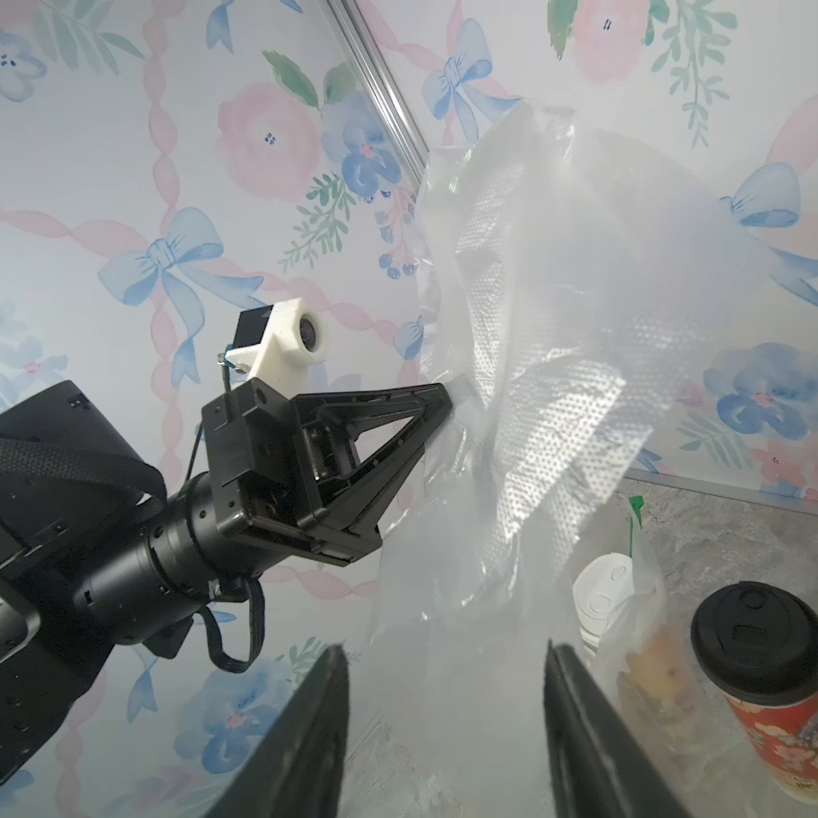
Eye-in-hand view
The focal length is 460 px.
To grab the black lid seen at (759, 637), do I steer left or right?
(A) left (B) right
B
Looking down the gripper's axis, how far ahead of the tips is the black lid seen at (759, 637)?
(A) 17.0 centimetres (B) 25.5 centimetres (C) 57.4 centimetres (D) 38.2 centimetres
A
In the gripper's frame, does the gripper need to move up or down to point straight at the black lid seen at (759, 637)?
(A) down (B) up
A
